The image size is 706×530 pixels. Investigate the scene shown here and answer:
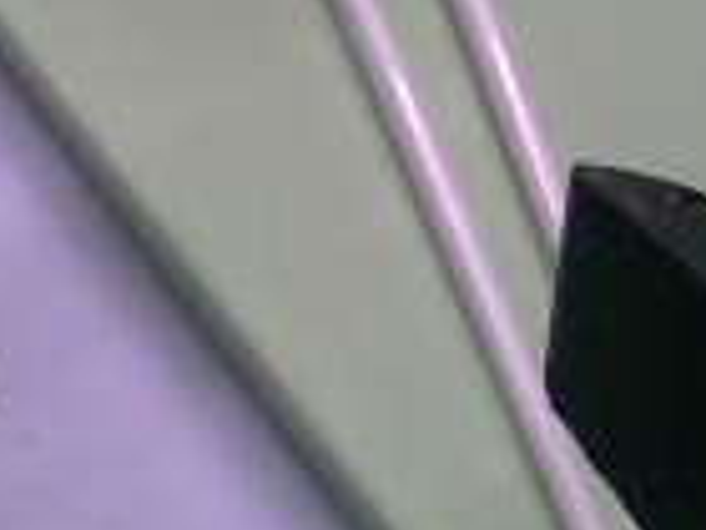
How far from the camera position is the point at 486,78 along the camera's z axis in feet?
0.770

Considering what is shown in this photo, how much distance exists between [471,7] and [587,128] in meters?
0.035

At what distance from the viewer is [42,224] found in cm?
17.8

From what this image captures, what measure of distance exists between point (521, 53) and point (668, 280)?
15.7 cm

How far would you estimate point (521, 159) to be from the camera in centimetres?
22.8

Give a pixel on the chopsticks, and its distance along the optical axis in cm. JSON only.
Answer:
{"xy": [431, 194], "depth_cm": 21.3}

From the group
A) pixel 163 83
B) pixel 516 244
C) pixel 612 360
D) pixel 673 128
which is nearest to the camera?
pixel 612 360

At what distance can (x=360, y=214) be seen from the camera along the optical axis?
0.205 metres

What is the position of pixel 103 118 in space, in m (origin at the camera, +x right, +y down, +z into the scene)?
(-0.044, -0.026, 0.189)

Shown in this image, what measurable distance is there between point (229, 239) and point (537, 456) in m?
0.064

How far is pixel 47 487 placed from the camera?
16.0 cm

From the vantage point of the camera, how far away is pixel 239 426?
17.8cm

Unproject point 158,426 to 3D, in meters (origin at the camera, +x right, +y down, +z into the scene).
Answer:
(-0.031, 0.026, 0.172)

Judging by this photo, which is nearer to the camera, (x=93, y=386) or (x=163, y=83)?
(x=93, y=386)

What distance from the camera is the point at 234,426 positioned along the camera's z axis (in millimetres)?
178

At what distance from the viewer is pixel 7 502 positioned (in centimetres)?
15.7

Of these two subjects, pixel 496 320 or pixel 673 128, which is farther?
pixel 673 128

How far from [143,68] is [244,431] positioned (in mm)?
69
